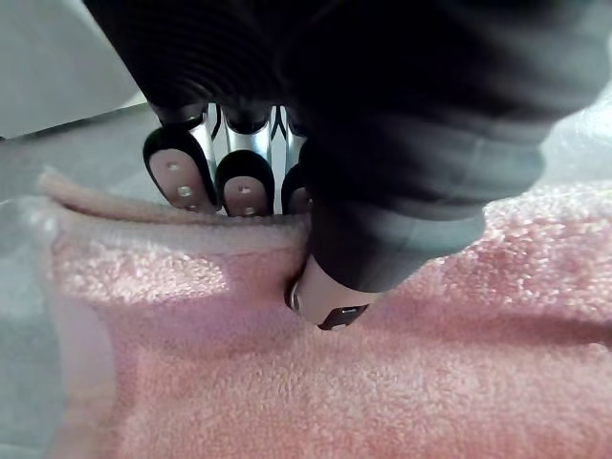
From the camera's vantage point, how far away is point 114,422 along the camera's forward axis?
0.14 m

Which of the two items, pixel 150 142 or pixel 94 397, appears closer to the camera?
pixel 150 142

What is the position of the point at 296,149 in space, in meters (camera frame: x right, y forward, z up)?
(-0.006, 0.111, 0.034)

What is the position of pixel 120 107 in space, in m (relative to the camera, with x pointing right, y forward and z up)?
(-0.084, 0.128, 0.057)

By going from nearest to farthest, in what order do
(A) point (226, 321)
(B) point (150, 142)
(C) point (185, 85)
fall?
(C) point (185, 85), (B) point (150, 142), (A) point (226, 321)

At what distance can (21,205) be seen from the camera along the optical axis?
138 millimetres

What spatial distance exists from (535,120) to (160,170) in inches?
4.28

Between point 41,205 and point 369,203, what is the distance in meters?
0.16

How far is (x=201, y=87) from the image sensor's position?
0.08 meters

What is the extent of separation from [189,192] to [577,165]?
0.580 ft

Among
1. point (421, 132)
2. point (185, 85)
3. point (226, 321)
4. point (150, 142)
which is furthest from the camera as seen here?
point (226, 321)

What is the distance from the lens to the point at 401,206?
0.200ft

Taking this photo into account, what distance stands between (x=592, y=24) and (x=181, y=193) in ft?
0.39

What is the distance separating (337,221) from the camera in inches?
2.71

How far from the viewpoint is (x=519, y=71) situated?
0.04m

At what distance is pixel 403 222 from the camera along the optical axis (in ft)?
0.21

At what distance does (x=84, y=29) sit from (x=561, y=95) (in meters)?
0.13

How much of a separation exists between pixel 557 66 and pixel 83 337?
208 millimetres

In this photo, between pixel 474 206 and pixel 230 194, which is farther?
pixel 230 194

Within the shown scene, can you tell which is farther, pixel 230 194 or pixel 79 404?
pixel 79 404

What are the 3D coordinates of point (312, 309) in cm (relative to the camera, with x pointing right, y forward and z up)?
(0.0, 9.9, -2.5)

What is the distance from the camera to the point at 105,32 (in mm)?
61

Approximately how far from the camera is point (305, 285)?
96 mm
